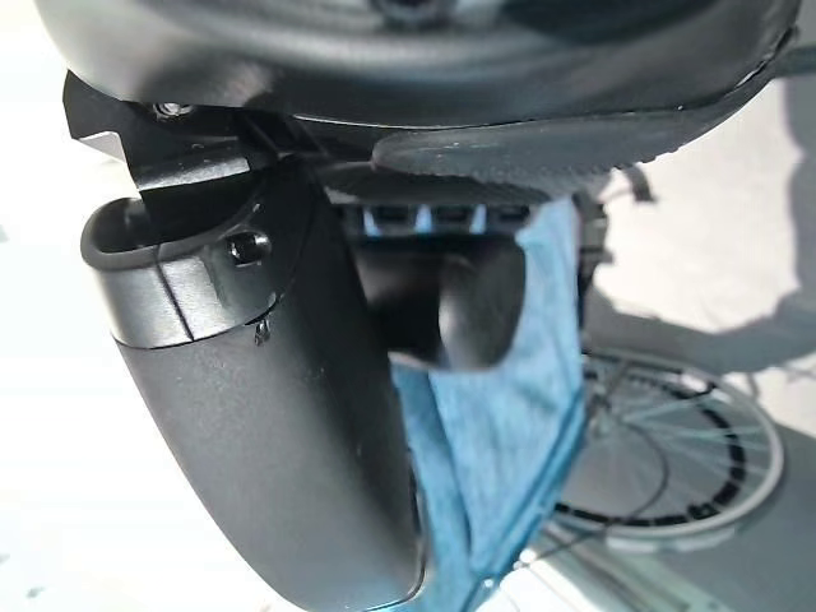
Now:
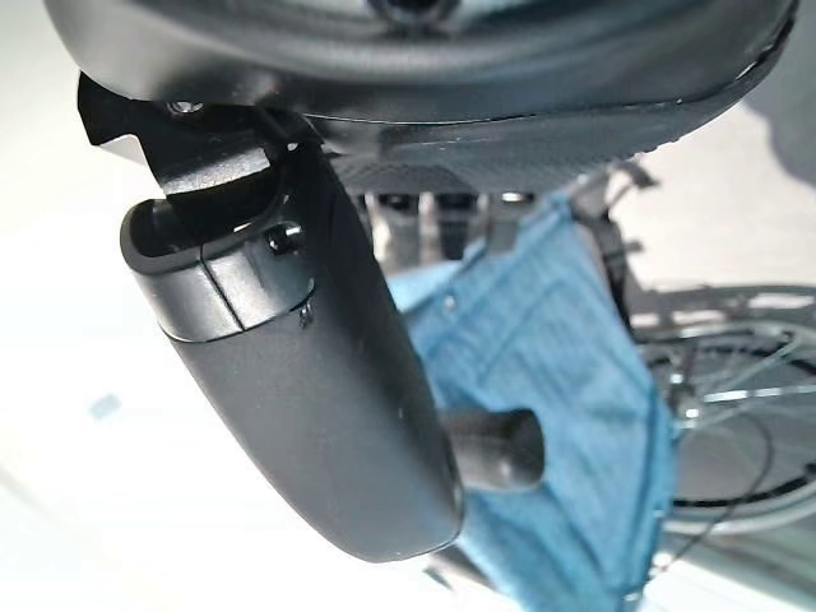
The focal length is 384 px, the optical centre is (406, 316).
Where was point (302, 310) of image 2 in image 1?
moved
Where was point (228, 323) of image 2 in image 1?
moved
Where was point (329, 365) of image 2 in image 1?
moved
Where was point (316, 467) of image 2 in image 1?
moved
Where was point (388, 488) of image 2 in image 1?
moved
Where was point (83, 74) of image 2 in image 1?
on the gripper
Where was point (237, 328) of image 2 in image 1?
moved
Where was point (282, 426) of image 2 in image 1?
moved
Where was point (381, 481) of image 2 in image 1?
moved
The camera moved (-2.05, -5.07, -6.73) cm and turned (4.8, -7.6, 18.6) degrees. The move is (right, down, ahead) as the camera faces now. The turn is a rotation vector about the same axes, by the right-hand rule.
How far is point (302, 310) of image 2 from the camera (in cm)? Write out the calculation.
Same point in image 1: it moved, so can't triangulate
Estimated depth ~ 6.1 cm
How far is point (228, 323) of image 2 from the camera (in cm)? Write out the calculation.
Same point in image 1: it moved, so can't triangulate
Estimated depth ~ 5.9 cm
